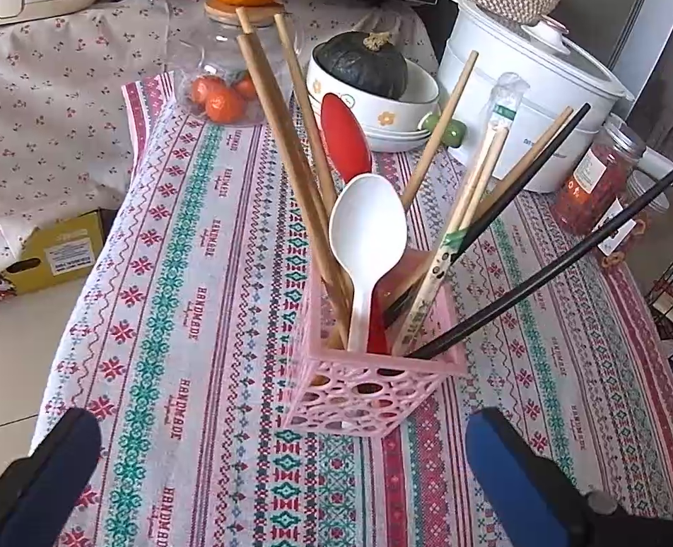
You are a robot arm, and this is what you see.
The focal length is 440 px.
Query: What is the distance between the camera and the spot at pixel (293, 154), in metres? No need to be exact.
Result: 0.18 metres or so.
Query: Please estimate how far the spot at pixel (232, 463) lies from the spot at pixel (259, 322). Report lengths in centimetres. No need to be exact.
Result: Around 10 centimetres, point to point.
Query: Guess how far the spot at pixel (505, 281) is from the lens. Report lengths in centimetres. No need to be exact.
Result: 39 centimetres.
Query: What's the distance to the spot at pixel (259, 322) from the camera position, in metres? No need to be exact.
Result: 0.29 metres.
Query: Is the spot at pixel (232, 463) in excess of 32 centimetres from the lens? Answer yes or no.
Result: no
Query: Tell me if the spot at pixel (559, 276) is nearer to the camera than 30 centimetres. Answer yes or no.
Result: no
